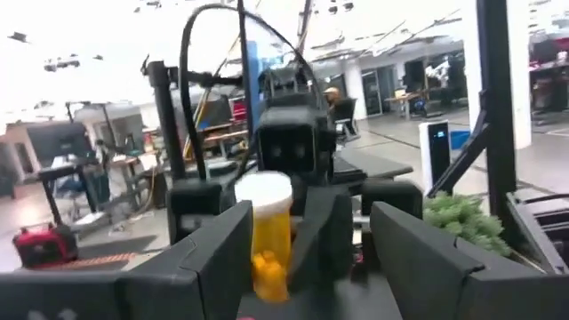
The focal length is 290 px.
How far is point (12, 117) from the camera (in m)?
3.846
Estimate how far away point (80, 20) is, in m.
3.580
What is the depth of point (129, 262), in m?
2.725
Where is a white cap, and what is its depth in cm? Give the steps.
Position in the image: (263, 187)
Edges: (235, 193), (292, 193)
Apparent span = 292 − 235 = 57 px
Real span ≈ 2.7 cm
Distance = focal length × real span / apparent span = 290 × 2.7 / 57 = 13.7 cm
